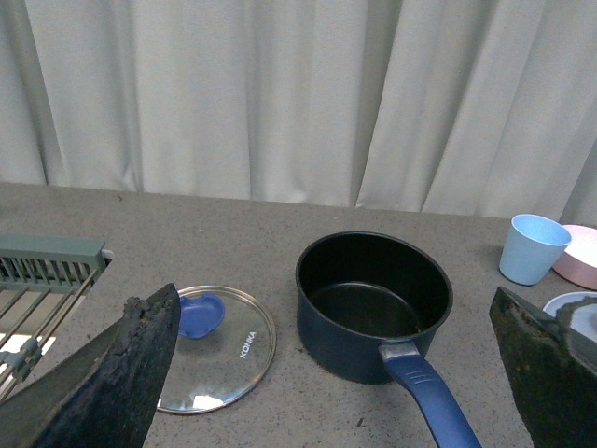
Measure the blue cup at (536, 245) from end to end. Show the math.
True size: about 10.4 cm
Edges: (525, 285), (544, 218)
Size in the image = sqrt((544 - 525)^2 + (285 - 218)^2) = 70 px
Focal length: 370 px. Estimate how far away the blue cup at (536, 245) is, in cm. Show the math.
Distance = focal length * true size / size in the image = 370 * 10.4 / 70 = 55.0 cm
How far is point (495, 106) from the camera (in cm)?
57.5
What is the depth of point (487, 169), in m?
0.644
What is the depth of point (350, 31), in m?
0.531
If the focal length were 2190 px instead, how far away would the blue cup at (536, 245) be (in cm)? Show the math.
Distance = focal length * true size / size in the image = 2190 * 10.4 / 70 = 325.4 cm
